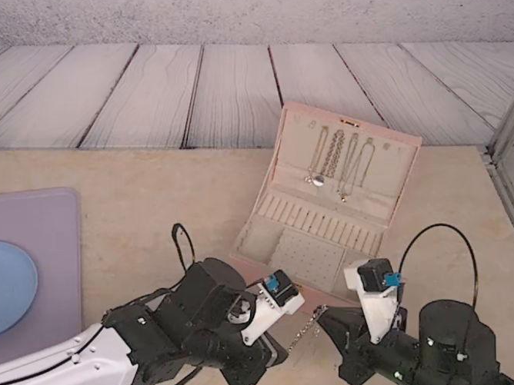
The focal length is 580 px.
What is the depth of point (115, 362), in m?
0.551
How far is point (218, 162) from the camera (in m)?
1.227
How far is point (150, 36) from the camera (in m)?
1.067
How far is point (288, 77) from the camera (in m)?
1.135
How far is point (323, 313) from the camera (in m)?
0.741
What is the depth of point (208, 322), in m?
0.639
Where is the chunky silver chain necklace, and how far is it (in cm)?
(331, 163), 100.9 cm
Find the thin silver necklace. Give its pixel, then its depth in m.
(370, 148), 0.961 m
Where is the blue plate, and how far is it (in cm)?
(11, 273), 102.6 cm
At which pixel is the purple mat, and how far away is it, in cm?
(53, 239), 107.7 cm
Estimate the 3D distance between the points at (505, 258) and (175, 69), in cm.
70.9
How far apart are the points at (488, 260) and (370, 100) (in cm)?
37.7
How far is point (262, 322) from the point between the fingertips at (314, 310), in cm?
9.3
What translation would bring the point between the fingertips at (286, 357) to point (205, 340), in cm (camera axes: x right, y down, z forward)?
-11.1, -5.1, -11.1
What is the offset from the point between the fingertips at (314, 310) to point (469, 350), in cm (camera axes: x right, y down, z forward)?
10.4, -0.4, -20.9
